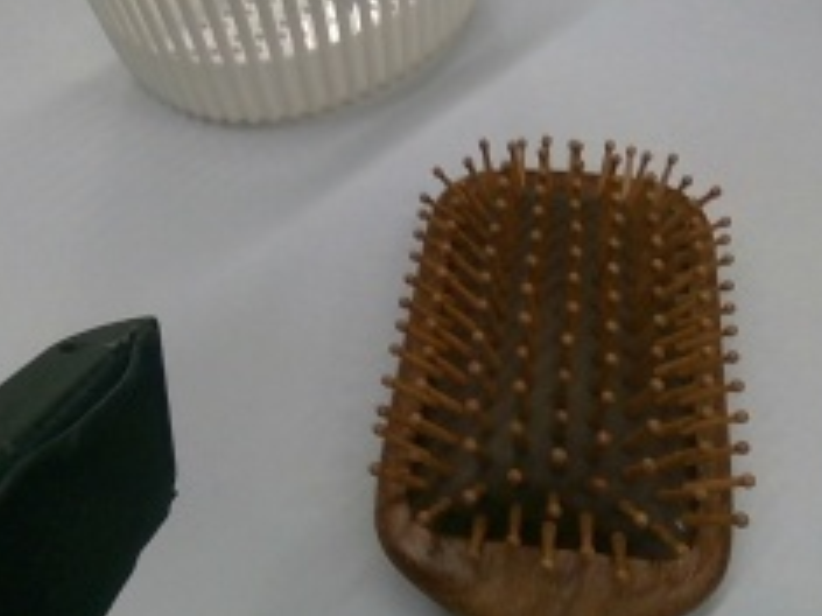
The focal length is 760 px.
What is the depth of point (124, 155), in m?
0.267
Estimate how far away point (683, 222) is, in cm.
20.9
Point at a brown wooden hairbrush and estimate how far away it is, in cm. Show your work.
Position in the image: (561, 519)
Edges: (379, 430), (729, 430)
Size in pixels = 729 − 379 = 350 px
Real size ≈ 8.1 cm
Distance = focal length × real size ÷ size in pixels = 760 × 8.1 ÷ 350 = 17.6 cm
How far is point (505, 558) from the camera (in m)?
0.164
